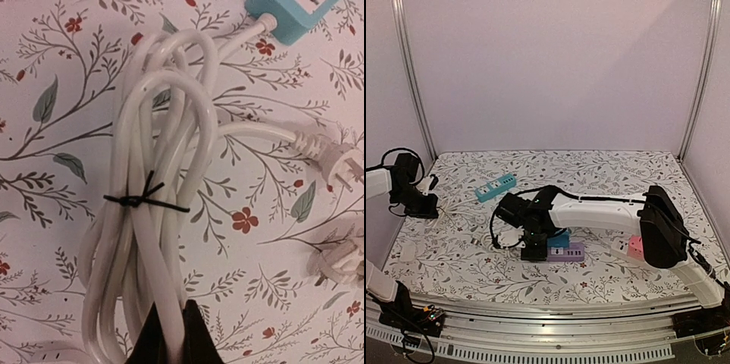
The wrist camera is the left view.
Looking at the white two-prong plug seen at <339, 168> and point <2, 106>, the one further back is the white two-prong plug seen at <339, 168>.
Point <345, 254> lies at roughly 16.7 cm from the camera.
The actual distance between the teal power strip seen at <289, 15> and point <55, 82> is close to 16.5 cm.
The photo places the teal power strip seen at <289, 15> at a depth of 14.0 cm.
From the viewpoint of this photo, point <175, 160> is 10.7 cm away.
